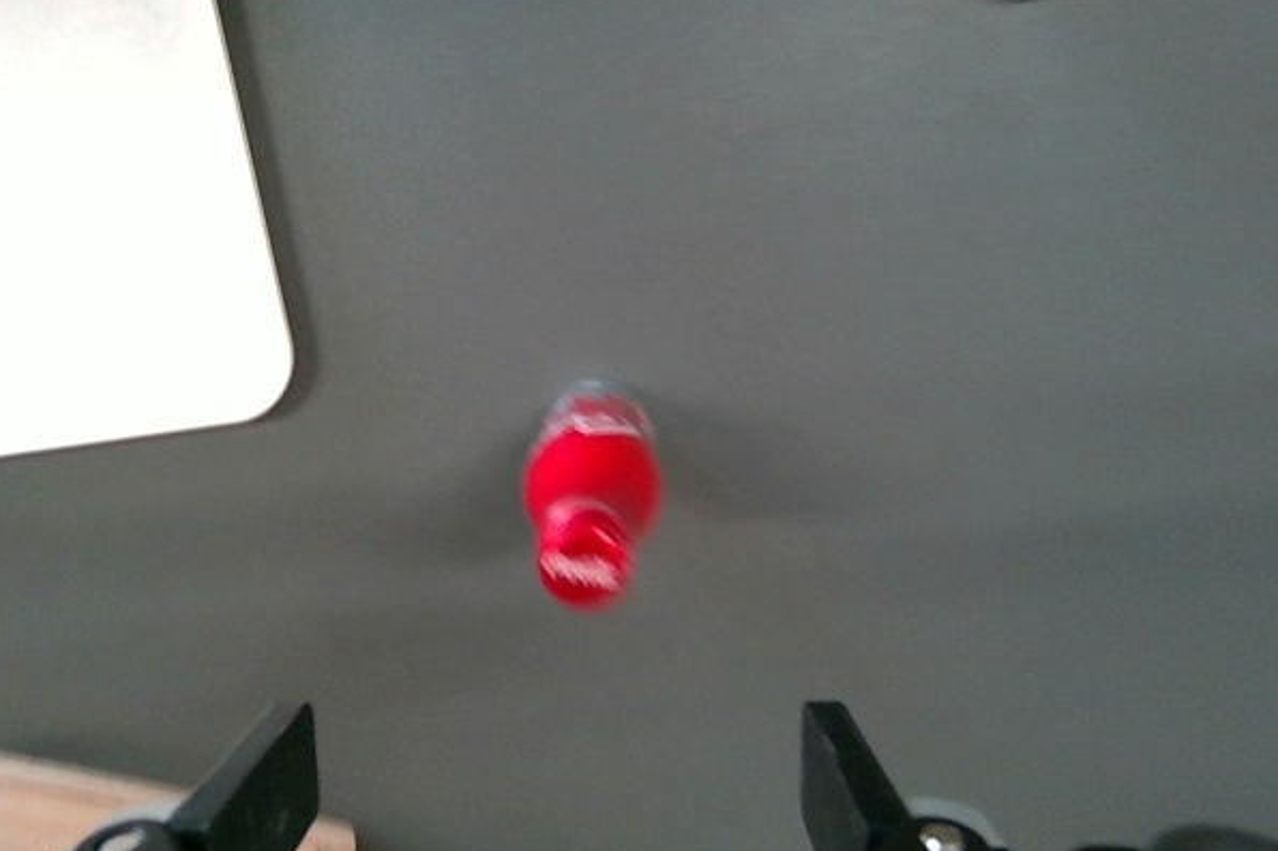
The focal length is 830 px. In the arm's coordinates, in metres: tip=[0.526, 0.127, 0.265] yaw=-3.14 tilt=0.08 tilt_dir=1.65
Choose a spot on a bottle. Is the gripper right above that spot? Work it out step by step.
Bottle: at (592, 489)
Spot straight below the gripper: (567, 549)
Gap right in the picture ≈ 0.007 m
Gap up in the picture ≈ 0.011 m
Picture right, in the arm's axes = (cos(yaw), sin(yaw)) = (cos(-3.14), sin(-3.14)) = (-1.000, -0.002)
Picture up, in the arm's axes = (-sin(yaw), cos(yaw)) = (0.002, -1.000)
Move = gap right · picture right + gap up · picture up = 0.007 · (-1.000, -0.002) + 0.011 · (0.002, -1.000) = (-0.007, -0.011) m
New position = tip + move = (0.526, 0.127) + (-0.007, -0.011) = (0.519, 0.116) m
Length of the move = √((-0.007)² + (-0.011)²) = 0.013 m
Lined up (within 0.02 m)? 0.013 < 0.02, so yes
